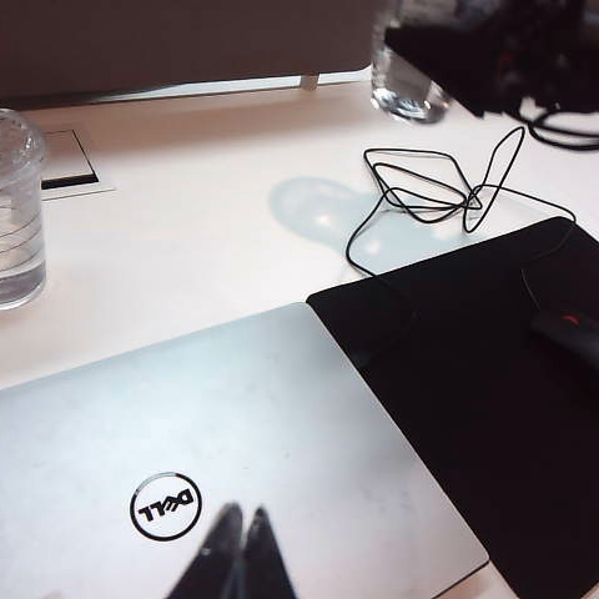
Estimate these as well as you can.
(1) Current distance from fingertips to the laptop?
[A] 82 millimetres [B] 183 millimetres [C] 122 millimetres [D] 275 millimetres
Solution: [D] 275 millimetres
